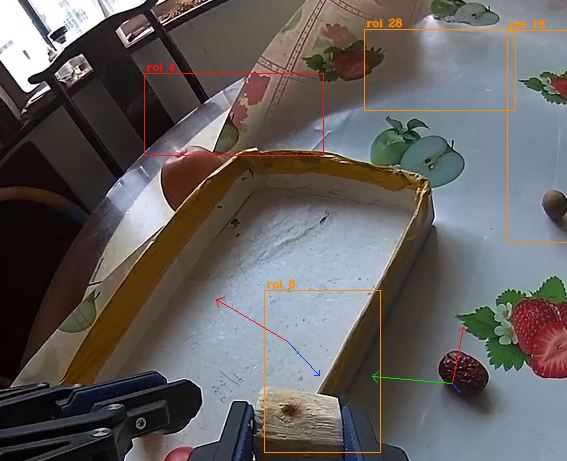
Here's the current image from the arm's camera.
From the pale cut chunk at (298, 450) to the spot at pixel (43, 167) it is 130.5 cm.
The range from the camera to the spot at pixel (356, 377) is 22.2 cm.
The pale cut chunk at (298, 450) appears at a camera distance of 10.6 cm.
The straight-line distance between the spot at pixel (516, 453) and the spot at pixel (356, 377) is 10.7 cm.
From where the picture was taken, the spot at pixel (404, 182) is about 28.4 cm away.
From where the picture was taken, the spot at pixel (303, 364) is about 23.9 cm away.
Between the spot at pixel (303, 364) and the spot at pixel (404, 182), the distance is 15.1 cm.
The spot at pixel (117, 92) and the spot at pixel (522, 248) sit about 117.1 cm from each other.
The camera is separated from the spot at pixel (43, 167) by 110.7 cm.
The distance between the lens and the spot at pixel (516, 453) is 15.4 cm.
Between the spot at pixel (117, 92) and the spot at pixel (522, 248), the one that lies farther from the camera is the spot at pixel (117, 92).
